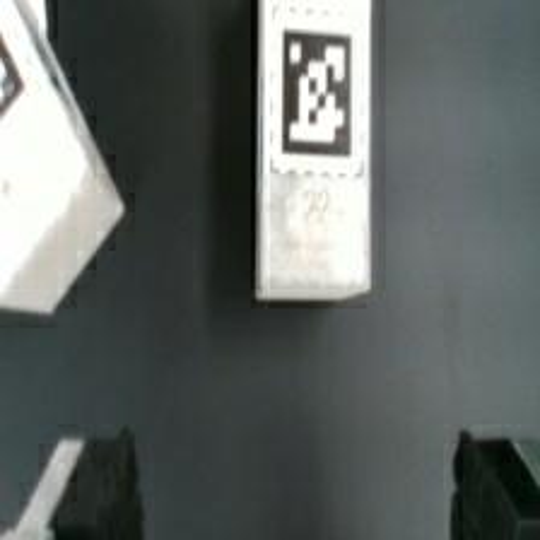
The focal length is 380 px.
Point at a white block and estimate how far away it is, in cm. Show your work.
Pixel: (314, 177)
Endpoints: (259, 150), (367, 150)
Span in pixels = 367 - 259 = 108 px
Real span: about 3.0 cm
Distance from the camera = focal length * real span / span in pixels = 380 * 3.0 / 108 = 10.6 cm
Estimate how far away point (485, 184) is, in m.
0.141
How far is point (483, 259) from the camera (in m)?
0.139
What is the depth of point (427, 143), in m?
0.139
